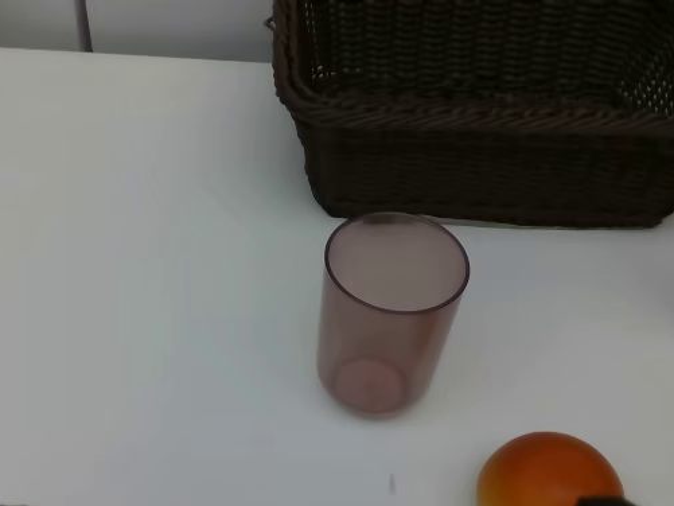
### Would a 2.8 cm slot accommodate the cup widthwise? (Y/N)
N

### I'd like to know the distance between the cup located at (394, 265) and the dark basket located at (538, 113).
12.8 cm

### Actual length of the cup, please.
10.9 cm

